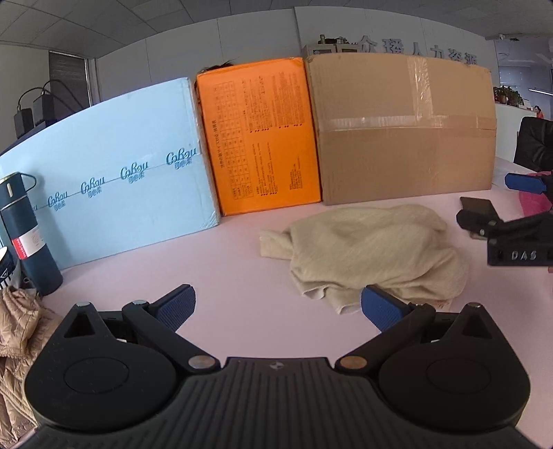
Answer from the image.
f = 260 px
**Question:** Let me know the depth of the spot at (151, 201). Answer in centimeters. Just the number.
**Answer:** 40.9

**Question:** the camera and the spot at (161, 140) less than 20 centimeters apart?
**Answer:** no

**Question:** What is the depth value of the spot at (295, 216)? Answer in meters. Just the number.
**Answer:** 0.469

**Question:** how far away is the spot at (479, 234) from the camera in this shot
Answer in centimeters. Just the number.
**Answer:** 30.2

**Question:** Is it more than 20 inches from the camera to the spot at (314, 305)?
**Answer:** no

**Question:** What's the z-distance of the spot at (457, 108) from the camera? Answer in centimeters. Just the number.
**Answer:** 41.3

